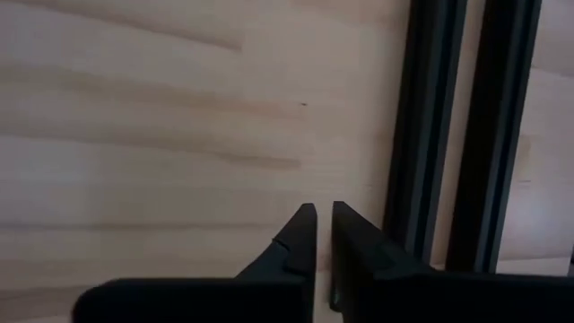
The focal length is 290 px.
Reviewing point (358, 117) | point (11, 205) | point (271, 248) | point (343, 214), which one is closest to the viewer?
point (271, 248)

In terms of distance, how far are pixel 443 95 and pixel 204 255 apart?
15.2cm

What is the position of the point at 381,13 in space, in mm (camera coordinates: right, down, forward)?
(51, -82, 159)

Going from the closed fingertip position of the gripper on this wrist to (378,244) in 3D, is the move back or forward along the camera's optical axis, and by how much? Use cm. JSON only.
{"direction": "back", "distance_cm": 3.9}

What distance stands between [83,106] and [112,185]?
0.117 ft

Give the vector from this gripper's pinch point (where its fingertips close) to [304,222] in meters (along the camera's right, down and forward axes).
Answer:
(-0.006, -0.002, -0.025)

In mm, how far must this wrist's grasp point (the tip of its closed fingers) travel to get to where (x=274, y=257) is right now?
47

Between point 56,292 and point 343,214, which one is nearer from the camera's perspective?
point 343,214

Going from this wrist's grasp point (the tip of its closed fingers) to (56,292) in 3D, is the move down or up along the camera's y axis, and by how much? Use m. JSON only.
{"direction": "down", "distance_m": 0.039}

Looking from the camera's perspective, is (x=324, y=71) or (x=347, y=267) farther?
(x=324, y=71)

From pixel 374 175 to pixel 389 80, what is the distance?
0.06 m

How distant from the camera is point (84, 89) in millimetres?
122

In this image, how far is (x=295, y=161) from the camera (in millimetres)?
154

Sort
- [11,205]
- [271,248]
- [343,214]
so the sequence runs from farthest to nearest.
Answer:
[11,205]
[343,214]
[271,248]

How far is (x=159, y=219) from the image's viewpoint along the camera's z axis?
0.449 feet

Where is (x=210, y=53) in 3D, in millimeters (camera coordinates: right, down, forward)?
(-37, -51, 136)

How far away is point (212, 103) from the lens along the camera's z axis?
0.14m

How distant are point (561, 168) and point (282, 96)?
20.8 cm

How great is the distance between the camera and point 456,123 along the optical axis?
0.18m

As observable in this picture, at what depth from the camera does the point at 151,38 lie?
5.03 inches

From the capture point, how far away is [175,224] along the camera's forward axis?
0.458 ft

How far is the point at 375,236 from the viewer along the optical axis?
0.244 feet

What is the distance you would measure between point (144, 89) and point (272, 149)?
0.211ft

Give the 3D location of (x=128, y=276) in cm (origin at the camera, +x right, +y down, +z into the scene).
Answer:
(-7.7, 5.5, 14.0)

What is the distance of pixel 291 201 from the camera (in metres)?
0.16

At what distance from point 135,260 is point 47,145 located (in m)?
0.06

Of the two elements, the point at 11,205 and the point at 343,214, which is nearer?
the point at 343,214
